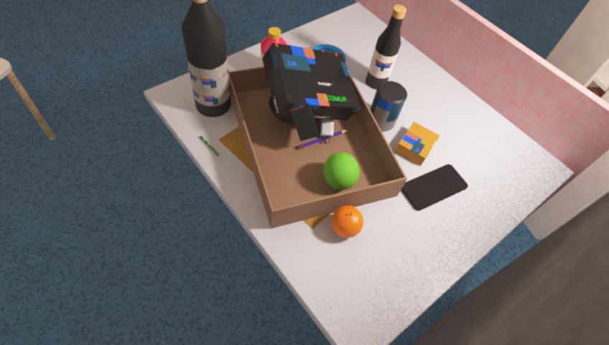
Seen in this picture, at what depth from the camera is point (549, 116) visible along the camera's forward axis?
1.003 meters

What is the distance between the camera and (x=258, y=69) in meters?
1.014

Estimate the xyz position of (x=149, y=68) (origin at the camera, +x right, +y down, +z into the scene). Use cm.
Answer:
(-88.0, -58.8, 230.3)

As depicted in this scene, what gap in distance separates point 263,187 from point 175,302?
1.008 m

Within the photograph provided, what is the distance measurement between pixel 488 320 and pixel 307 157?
0.503 meters

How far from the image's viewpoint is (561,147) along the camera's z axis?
3.341 ft

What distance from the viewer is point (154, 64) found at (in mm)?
2326

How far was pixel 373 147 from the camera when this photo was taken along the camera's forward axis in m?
0.990

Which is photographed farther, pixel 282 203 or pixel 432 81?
pixel 432 81

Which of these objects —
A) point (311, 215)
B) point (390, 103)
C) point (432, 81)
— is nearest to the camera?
point (311, 215)

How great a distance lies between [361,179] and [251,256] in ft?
3.095

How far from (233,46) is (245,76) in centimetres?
157.4

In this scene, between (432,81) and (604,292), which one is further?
(432,81)

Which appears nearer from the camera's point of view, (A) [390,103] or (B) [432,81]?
(A) [390,103]

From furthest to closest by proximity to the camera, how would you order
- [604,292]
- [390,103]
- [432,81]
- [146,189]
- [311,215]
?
[146,189] → [432,81] → [390,103] → [311,215] → [604,292]

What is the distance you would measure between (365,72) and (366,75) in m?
0.012

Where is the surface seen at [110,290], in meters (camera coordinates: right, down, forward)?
(-0.767, 0.466, 1.612)

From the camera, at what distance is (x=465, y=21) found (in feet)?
3.484

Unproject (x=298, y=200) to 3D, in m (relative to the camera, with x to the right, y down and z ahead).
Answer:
(-0.013, 0.063, 0.896)

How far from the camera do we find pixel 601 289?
41.4 cm

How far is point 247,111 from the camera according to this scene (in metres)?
1.025

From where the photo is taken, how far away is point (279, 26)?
2.620 meters

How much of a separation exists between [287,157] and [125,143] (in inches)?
53.10
